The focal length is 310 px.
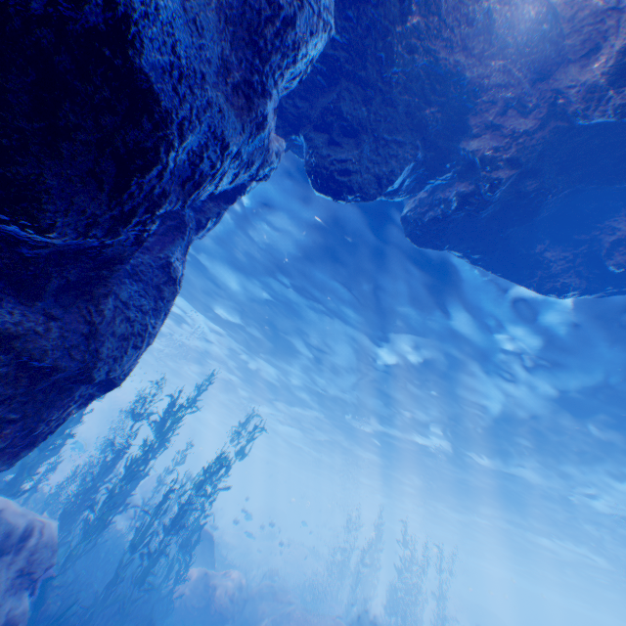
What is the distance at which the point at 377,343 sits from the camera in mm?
15211

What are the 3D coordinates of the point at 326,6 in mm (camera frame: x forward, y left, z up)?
(3734, -158, 3659)

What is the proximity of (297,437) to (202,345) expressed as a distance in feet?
61.3

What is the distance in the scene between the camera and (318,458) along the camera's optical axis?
1667 inches

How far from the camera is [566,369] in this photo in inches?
452

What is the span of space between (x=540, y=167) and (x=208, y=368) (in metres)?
29.4

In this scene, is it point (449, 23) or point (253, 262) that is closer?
point (449, 23)

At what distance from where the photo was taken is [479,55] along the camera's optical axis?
15.2ft

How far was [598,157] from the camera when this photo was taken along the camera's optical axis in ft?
18.1

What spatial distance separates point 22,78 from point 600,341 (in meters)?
13.8

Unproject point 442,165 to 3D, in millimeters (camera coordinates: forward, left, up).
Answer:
(6367, -2636, 2995)

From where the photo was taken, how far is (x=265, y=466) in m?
74.9

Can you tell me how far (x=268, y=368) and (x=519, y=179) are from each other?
20325mm

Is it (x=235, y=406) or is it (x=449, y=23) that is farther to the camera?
(x=235, y=406)

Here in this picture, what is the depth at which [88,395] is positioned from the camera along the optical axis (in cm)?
414

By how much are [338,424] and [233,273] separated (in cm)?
1792

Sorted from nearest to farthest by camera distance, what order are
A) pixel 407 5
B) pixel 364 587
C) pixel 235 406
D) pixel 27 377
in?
1. pixel 27 377
2. pixel 407 5
3. pixel 364 587
4. pixel 235 406

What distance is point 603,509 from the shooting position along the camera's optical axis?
19203mm

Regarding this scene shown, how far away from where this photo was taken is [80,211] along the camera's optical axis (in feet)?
7.61

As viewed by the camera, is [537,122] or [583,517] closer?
[537,122]

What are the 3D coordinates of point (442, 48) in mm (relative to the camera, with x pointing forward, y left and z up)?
(4641, -1922, 3923)

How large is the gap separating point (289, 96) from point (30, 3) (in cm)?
495

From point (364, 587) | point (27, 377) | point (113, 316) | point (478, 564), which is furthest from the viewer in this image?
point (478, 564)
